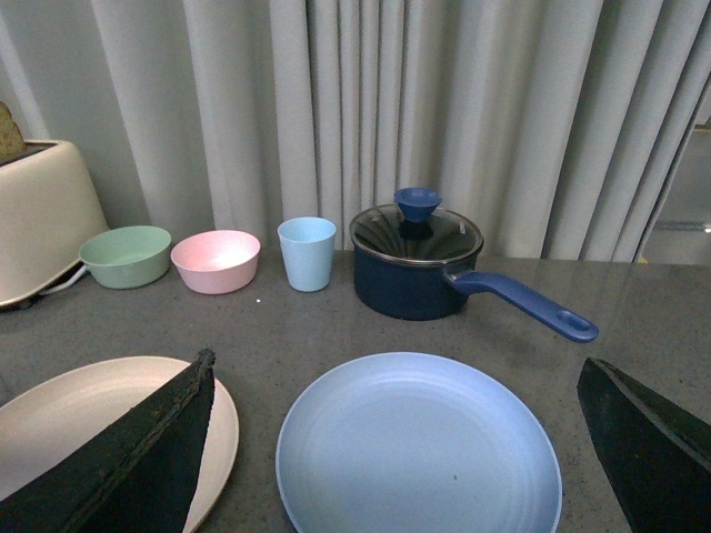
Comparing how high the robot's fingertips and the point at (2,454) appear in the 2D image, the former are higher.
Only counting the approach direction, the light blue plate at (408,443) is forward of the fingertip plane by 7.3 in.
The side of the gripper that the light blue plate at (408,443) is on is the right.
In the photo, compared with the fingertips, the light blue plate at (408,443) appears lower.
